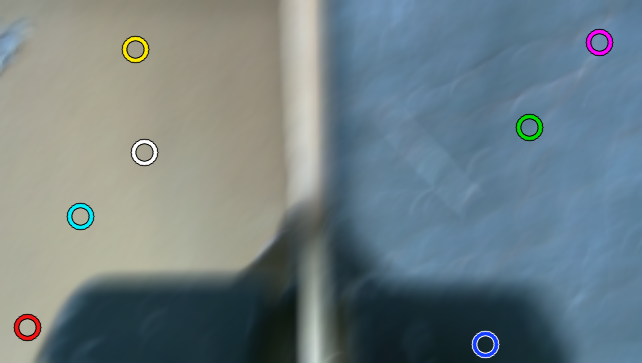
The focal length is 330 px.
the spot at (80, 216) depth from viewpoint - 15.5 cm
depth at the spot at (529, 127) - 16.2 cm
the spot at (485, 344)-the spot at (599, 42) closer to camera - The spot at (485, 344)
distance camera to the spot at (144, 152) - 15.1 cm
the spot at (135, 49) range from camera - 14.3 cm
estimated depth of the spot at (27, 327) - 16.5 cm
